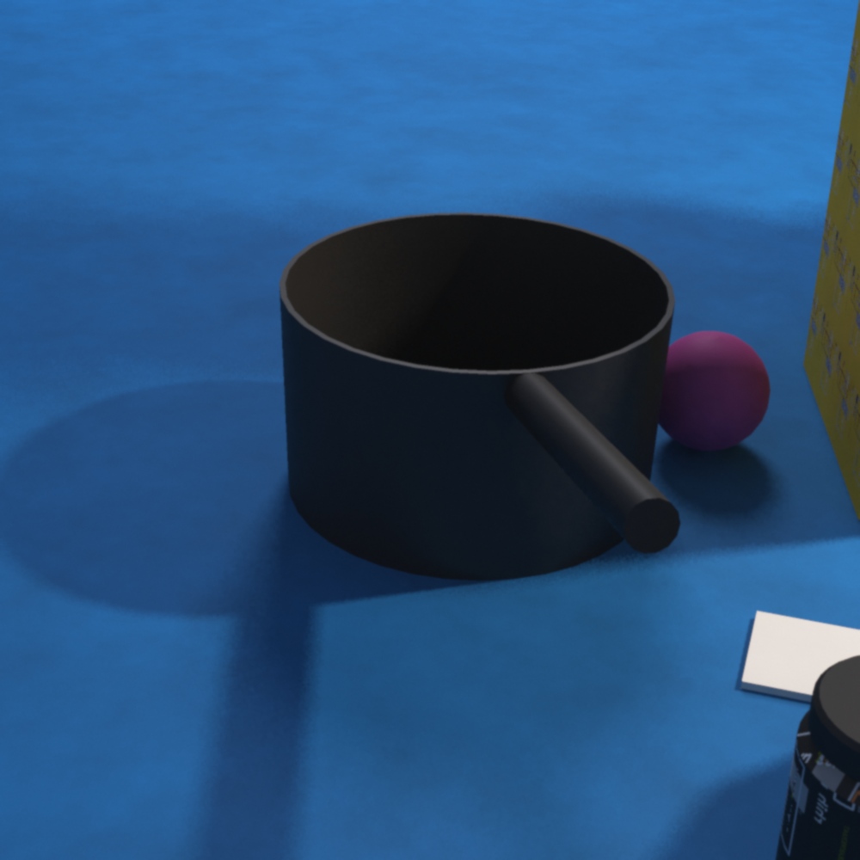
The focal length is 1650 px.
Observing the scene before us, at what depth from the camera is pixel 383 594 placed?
79.4cm

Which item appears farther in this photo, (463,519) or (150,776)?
(463,519)

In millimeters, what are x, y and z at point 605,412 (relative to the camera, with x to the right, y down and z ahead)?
(84, -8, 783)

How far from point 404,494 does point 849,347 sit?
278 millimetres

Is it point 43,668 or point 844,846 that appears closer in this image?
point 844,846

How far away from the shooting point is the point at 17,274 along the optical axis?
1.11 metres

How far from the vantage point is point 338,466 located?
80.5 centimetres

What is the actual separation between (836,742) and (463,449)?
275mm

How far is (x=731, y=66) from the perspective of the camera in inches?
62.86

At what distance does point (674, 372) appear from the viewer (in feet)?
2.94

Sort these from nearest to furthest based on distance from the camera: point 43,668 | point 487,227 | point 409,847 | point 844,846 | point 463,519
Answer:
point 844,846
point 409,847
point 43,668
point 463,519
point 487,227

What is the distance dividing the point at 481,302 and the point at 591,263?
73 millimetres

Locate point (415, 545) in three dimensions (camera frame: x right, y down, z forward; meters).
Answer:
(-0.007, 0.056, 0.801)

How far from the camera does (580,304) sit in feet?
3.02

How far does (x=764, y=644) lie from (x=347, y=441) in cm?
21.8

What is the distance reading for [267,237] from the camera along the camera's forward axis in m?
1.18

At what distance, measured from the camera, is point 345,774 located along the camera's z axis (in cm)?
67.9
